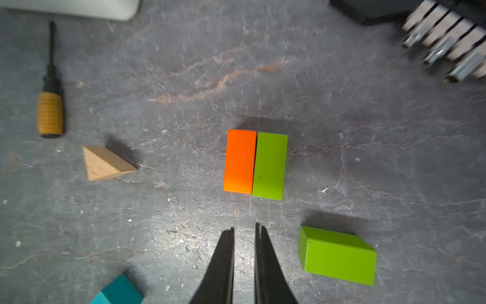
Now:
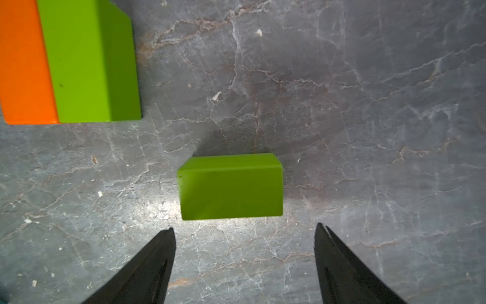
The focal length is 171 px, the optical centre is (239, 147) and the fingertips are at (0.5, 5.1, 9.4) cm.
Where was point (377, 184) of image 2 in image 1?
[438, 280]
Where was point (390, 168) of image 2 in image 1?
[449, 269]
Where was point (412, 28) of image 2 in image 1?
[461, 176]
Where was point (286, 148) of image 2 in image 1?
[368, 235]
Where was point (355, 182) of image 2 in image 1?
[420, 274]
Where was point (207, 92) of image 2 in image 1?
[319, 186]
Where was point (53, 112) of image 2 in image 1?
[250, 189]
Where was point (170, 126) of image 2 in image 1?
[291, 202]
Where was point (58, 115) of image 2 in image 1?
[252, 191]
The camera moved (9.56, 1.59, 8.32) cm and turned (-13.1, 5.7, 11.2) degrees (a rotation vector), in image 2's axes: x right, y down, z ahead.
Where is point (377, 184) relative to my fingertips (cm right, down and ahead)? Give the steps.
Match in image 1: (438, 280)
Lens distortion: small
Without the rotation = (438, 280) rotated by (13.1, -5.7, -11.2) degrees = (399, 187)
Parallax in x = 399 - 377 = 22 px
Pixels from centre = 399 - 239 = 160 px
Depth = (focal length · move right - pixels from centre · move ahead) / parallax = (171 · 9.56 - 160 · 8.32) / 22 = (1634.76 - 1331.2) / 22 = 303.56 / 22 = 13.8 cm
Right of the camera ≈ 11.2 cm
Down from the camera ≈ 2.7 cm
From the fingertips = (right, down, depth) - fingertips = (11.2, 2.7, 13.8) - (0.5, 5.1, 9.4) = (10.7, -2.4, 4.4) cm
Is that point where the fingertips would close? no
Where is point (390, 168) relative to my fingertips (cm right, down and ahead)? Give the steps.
Match in image 1: (449, 269)
Lens distortion: small
Without the rotation = (449, 269) rotated by (13.1, -5.7, -11.2) degrees = (407, 177)
Parallax in x = 407 - 390 = 17 px
Pixels from centre = 407 - 239 = 168 px
Depth = (focal length · move right - pixels from centre · move ahead) / parallax = (171 · 9.56 - 168 · 8.32) / 17 = (1634.76 - 1397.76) / 17 = 237 / 17 = 13.9 cm
Right of the camera ≈ 12.4 cm
Down from the camera ≈ 1.5 cm
From the fingertips = (right, down, depth) - fingertips = (12.4, 1.5, 13.9) - (0.5, 5.1, 9.4) = (11.9, -3.6, 4.5) cm
Is that point where the fingertips would close? no
